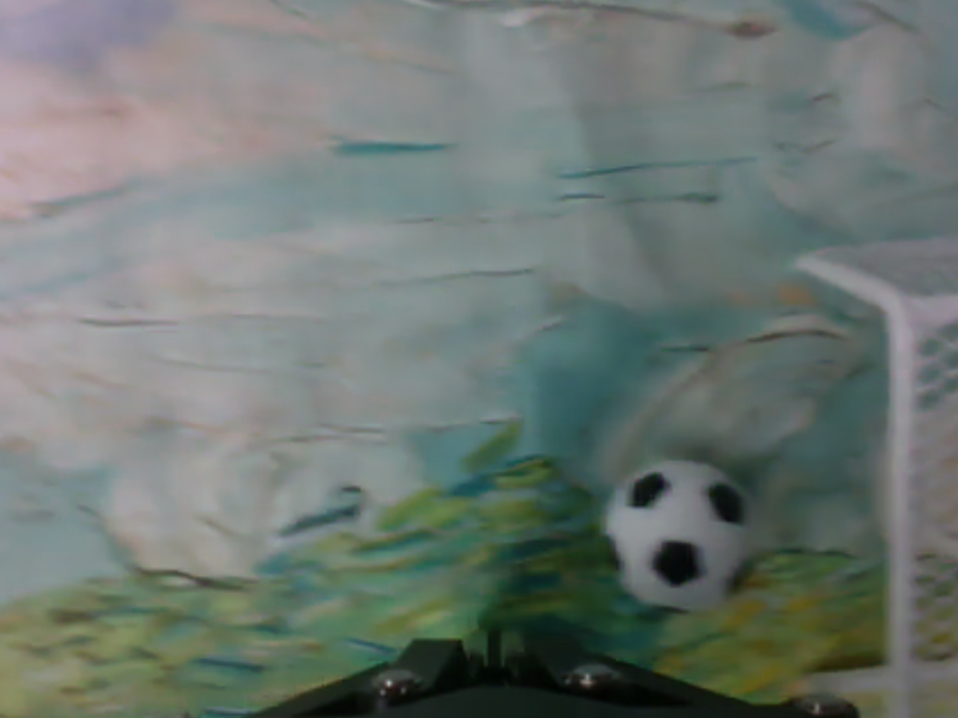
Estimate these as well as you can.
Seen through the back of a slide of this image, which side holds the ball, right or left?

Left.

If this photo were flipped vertically, which side would the ball be on, right or left?

Right.

